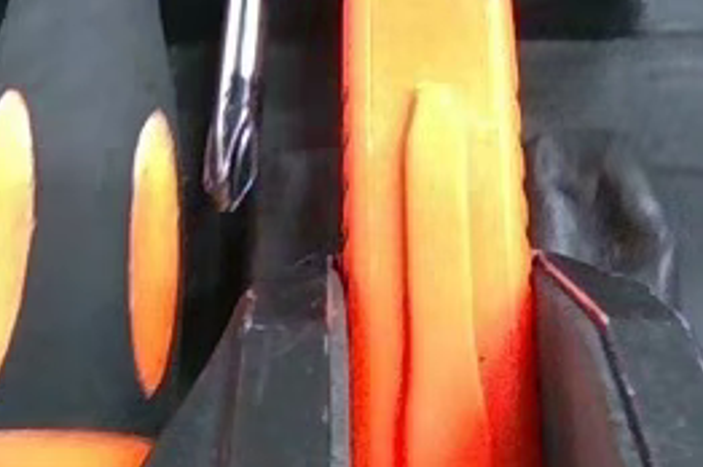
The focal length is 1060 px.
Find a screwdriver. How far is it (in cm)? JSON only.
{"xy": [436, 208], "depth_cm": 8.9}
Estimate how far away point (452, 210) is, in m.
0.089
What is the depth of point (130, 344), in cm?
9.8
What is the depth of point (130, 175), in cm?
10.3
